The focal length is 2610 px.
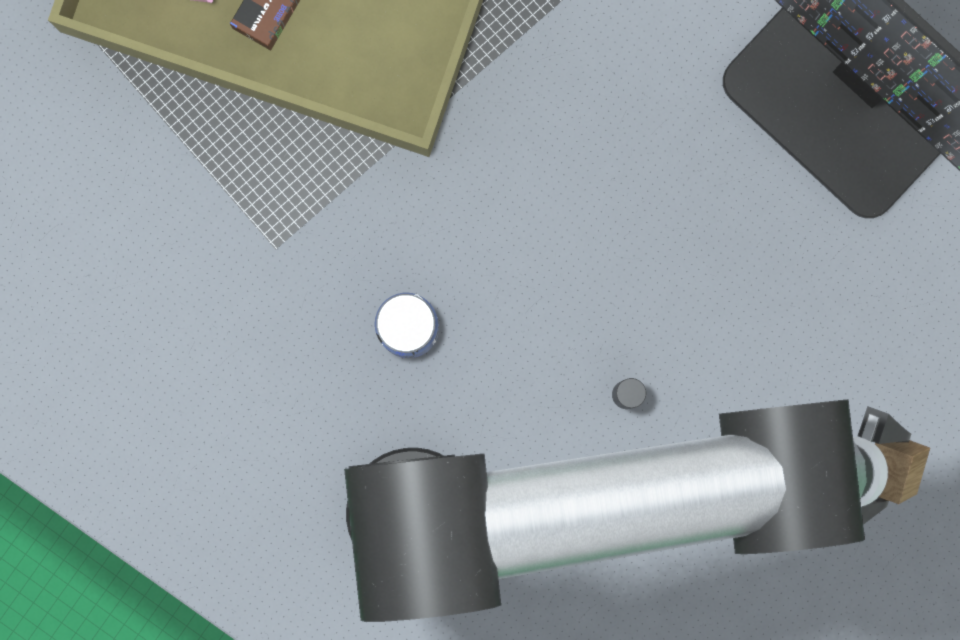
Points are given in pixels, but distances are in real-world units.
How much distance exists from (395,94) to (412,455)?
0.37 m

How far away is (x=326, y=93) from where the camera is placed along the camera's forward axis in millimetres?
2668

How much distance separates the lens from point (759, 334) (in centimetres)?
265.9

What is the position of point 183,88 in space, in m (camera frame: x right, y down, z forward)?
(-0.303, -0.237, 2.670)

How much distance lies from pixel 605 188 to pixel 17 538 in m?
1.12

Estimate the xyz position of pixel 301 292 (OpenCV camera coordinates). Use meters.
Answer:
(-0.182, -0.028, 2.661)

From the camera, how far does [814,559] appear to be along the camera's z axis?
2648 mm

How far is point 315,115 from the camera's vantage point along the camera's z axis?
263.6 centimetres

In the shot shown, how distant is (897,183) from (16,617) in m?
1.37

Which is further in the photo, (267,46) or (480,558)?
(267,46)

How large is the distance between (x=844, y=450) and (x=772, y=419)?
6.4cm

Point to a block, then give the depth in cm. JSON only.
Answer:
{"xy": [903, 469], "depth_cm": 226.0}

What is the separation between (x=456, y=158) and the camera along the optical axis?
105.01 inches

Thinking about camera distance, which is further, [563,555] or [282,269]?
[282,269]

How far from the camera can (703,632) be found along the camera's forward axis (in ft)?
8.68

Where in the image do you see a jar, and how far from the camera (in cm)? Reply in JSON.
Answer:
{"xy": [407, 325], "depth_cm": 255.9}

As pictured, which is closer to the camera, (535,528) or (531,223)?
(535,528)

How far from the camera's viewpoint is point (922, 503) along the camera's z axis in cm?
265.0

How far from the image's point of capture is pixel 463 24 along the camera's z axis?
259.8 cm
